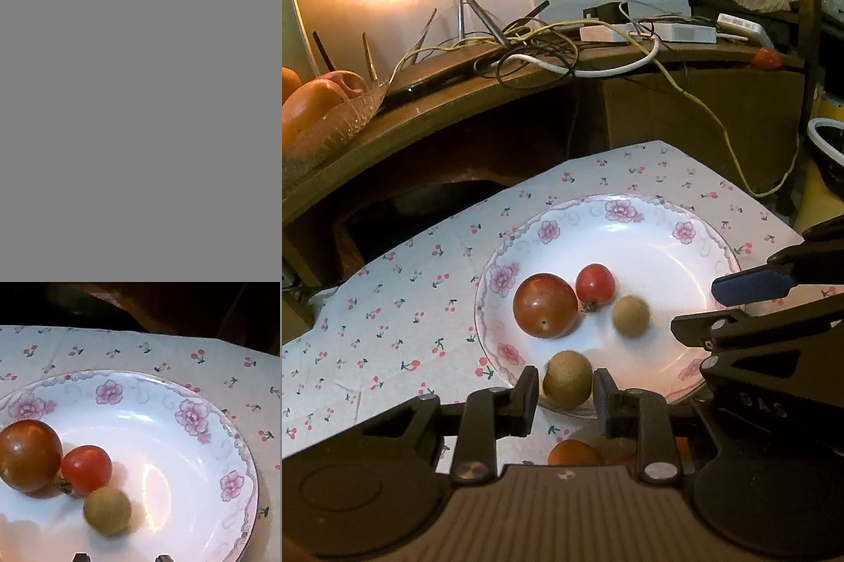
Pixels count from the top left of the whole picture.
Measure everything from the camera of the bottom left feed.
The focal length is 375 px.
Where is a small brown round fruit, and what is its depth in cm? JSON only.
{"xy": [107, 510], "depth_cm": 19.5}
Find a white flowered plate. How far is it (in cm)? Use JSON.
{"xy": [227, 440], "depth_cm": 21.8}
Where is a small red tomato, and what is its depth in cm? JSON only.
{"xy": [87, 469], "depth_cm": 20.9}
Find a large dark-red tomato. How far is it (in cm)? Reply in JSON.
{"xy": [26, 454], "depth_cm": 20.5}
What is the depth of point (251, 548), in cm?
20.6
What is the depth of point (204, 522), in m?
0.20
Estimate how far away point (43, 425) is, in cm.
21.4
